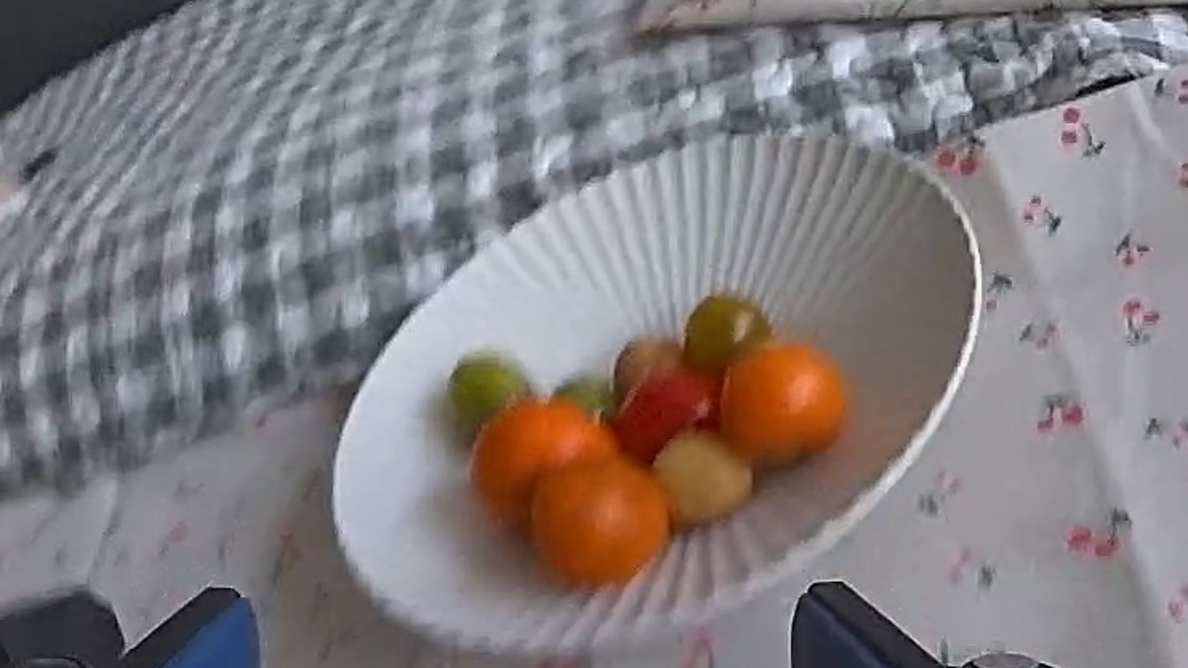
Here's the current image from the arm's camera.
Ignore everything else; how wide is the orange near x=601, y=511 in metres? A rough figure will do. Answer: Close to 0.04 m.
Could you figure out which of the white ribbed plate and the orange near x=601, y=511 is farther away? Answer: The white ribbed plate sits farther back.
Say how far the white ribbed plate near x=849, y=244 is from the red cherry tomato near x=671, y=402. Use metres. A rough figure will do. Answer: 0.08 m or so.
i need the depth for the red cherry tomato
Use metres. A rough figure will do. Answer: Depth: 0.35 m.
